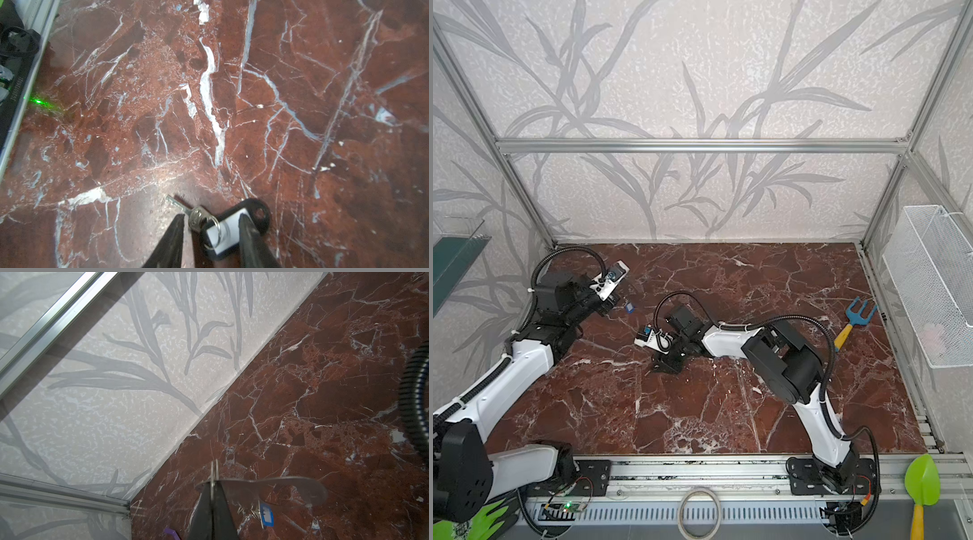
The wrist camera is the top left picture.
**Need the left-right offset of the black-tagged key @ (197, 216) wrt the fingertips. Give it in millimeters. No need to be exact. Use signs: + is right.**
-7

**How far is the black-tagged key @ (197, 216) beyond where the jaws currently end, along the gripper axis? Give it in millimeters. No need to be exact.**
9

